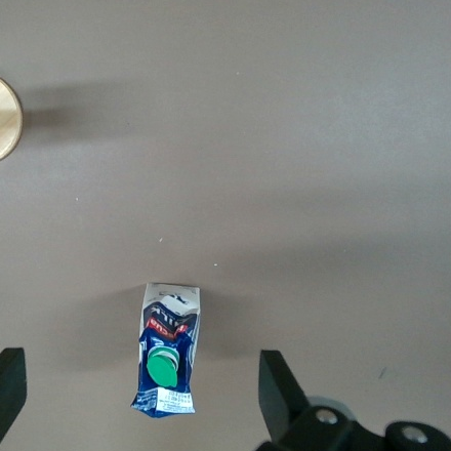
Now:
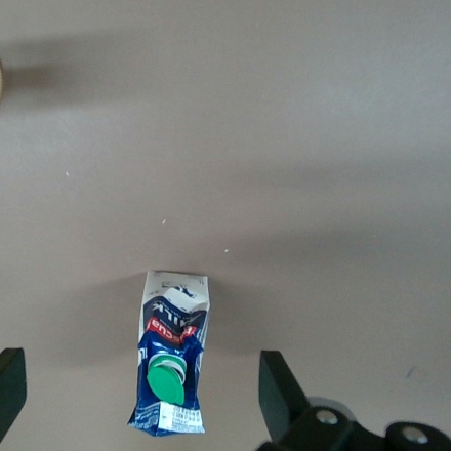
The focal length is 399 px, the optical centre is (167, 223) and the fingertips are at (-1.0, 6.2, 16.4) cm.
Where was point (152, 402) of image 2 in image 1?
[151, 387]
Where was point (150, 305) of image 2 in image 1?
[148, 309]
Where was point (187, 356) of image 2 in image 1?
[179, 348]
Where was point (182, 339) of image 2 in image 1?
[176, 335]
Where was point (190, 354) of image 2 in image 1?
[182, 346]
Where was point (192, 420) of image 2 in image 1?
[184, 402]
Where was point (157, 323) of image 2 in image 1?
[155, 322]
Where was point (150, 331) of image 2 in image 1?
[149, 328]
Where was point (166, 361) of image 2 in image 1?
[162, 352]
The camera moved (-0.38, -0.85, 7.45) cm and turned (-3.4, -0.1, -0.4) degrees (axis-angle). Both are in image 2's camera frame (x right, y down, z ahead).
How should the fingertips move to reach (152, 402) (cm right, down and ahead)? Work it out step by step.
In image 1: (151, 387)
Lens distortion: small
With the camera's turn undone = (151, 387) rotated by (3.4, 0.1, 0.4) degrees = (151, 360)
Shift in y = 360 - 402 = -42 px
Pixels from centre = 360 - 223 = 137 px
Depth = (focal length · move down - pixels from centre · move ahead) / shift = (399 · (-0.85) - 137 · 7.45) / (-42) = (-339.15 - 1020.65) / (-42) = -1359.8 / (-42) = 32.4 cm
Right of the camera = (x - centre x) · depth / focal length = (152 - 167) · 32.4 / 399 = -1.2 cm
Down from the camera = (y - centre y) · depth / focal length = (402 - 223) · 32.4 / 399 = 14.5 cm
From the fingertips = (right, down, depth) - fingertips = (-1.2, 14.5, 32.4) - (-1.0, 6.2, 16.4) = (-0.2, 8.3, 16.0) cm
Between the fingers? no
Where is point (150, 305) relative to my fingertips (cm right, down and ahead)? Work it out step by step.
In image 1: (148, 309)
Lens distortion: small
With the camera's turn undone = (148, 309) rotated by (3.4, 0.1, 0.4) degrees = (148, 284)
Shift in y = 284 - 305 = -21 px
Pixels from centre = 284 - 223 = 61 px
Depth = (focal length · move down - pixels from centre · move ahead) / shift = (399 · (-0.85) - 61 · 7.45) / (-21) = (-339.15 - 454.45) / (-21) = -793.6 / (-21) = 37.8 cm
Right of the camera = (x - centre x) · depth / focal length = (150 - 167) · 37.8 / 399 = -1.6 cm
Down from the camera = (y - centre y) · depth / focal length = (305 - 223) · 37.8 / 399 = 7.8 cm
From the fingertips = (right, down, depth) - fingertips = (-1.6, 7.8, 37.8) - (-1.0, 6.2, 16.4) = (-0.6, 1.6, 21.4) cm
Between the fingers? no
